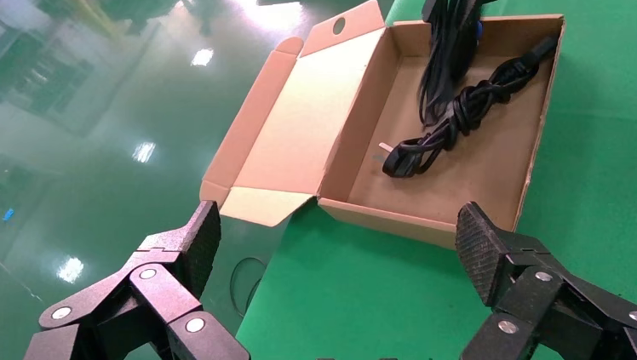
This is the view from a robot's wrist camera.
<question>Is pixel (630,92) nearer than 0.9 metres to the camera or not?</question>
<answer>Yep.</answer>
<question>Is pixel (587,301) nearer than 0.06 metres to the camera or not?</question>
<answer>Nope.</answer>
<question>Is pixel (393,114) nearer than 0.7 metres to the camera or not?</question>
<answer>Yep.</answer>
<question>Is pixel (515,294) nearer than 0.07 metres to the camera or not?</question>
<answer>Nope.</answer>
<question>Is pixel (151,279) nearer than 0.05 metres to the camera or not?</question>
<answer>Nope.</answer>
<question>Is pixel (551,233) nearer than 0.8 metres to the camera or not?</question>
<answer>Yep.</answer>
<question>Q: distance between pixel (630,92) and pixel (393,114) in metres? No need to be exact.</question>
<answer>0.22</answer>
